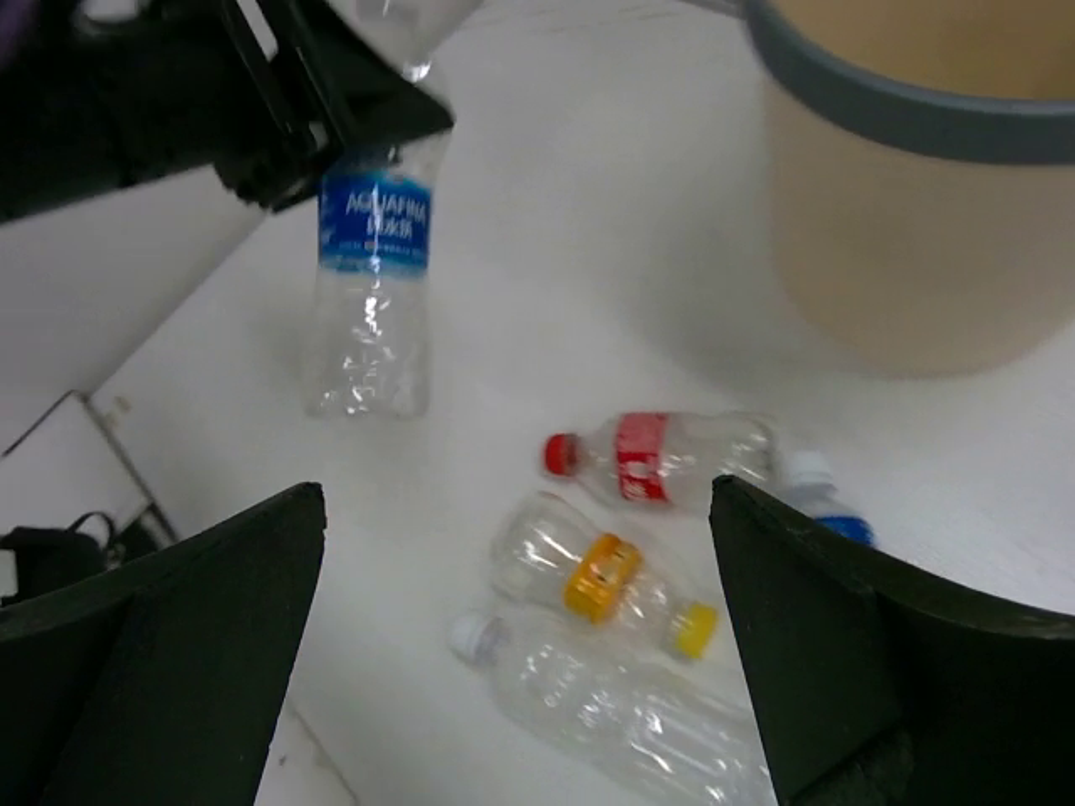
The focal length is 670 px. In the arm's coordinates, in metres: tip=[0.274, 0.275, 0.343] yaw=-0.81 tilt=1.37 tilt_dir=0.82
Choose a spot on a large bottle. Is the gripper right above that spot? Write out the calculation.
Large bottle: pixel (555, 561)
Spot straight below the gripper: (675, 660)
Error right in the image ≈ -0.074 m
Error up in the image ≈ 0.066 m
Image right, in the arm's axes = (cos(yaw), sin(yaw)) = (cos(-0.81), sin(-0.81)) = (0.689, -0.724)
Image up, in the arm's axes = (-sin(yaw), cos(yaw)) = (0.724, 0.689)
Move = error right × image right + error up × image up = -0.074 × (0.689, -0.724) + 0.066 × (0.724, 0.689) = (-0.003, 0.099) m
Goal = tip + move = (0.274, 0.275) + (-0.003, 0.099) = (0.271, 0.374) m
Distance to move = √((-0.003)² + 0.099²) = 0.099 m
Lined up (within 0.02 m)? 0.099 ≥ 0.02, so no
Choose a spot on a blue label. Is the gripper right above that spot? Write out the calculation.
Blue label: pixel (375, 214)
Spot straight below the gripper: (675, 660)
Error right in the image ≈ -0.093 m
Error up in the image ≈ 0.173 m
Image right, in the arm's axes = (cos(yaw), sin(yaw)) = (cos(-0.81), sin(-0.81)) = (0.689, -0.724)
Image up, in the arm's axes = (-sin(yaw), cos(yaw)) = (0.724, 0.689)
Move = error right × image right + error up × image up = -0.093 × (0.689, -0.724) + 0.173 × (0.724, 0.689) = (0.061, 0.187) m
Goal = tip + move = (0.274, 0.275) + (0.061, 0.187) = (0.335, 0.462) m
Distance to move = √(0.061² + 0.187²) = 0.197 m
Lined up (within 0.02 m)? 0.197 ≥ 0.02, so no
